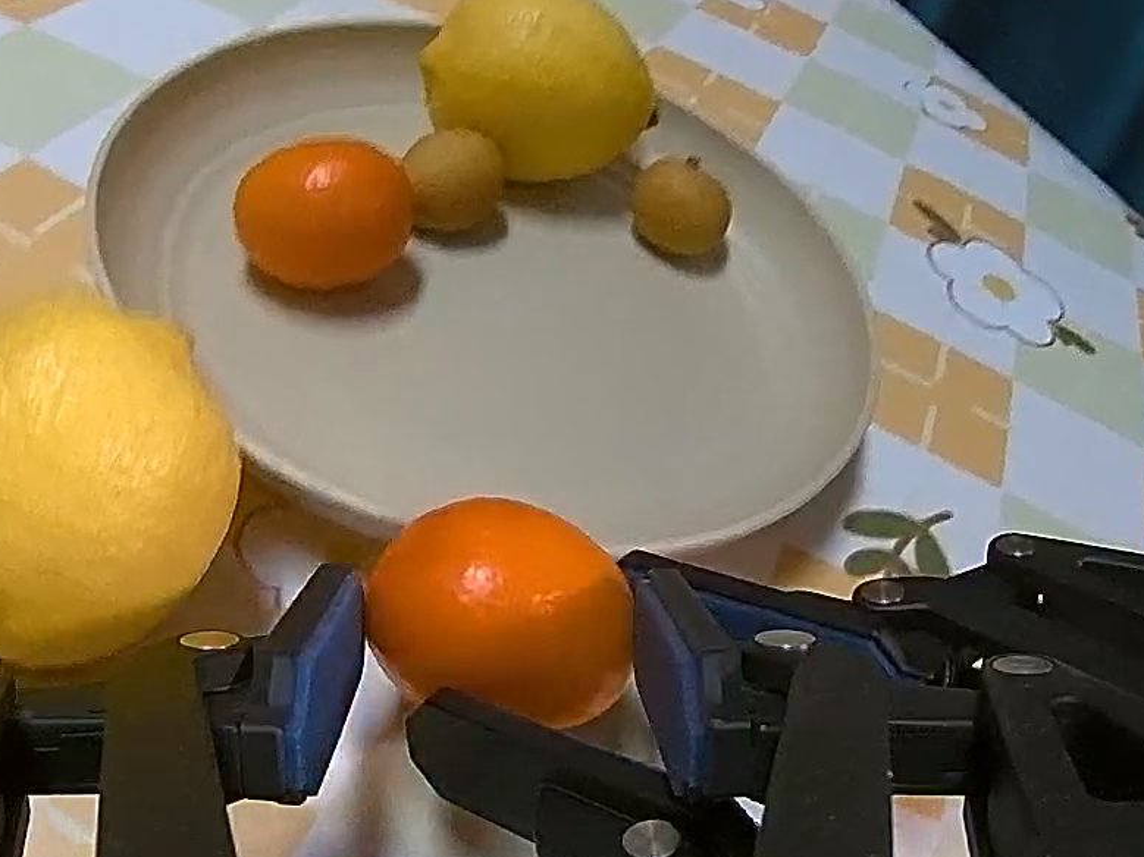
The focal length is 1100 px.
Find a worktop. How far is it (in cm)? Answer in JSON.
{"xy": [961, 370], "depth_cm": 31.3}
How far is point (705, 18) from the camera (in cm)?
46.0
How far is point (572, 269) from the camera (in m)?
0.292
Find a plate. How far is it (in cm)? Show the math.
Location: (755, 473)
Opposite edges: (87, 187), (864, 432)
Size in the image = √((864 − 87)² + (432 − 187)²) = 815 px
Real size ≈ 18.4 cm
Distance from the camera = focal length × real size ÷ size in the image = 1100 × 18.4 ÷ 815 = 24.8 cm
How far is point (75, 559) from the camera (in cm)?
15.1
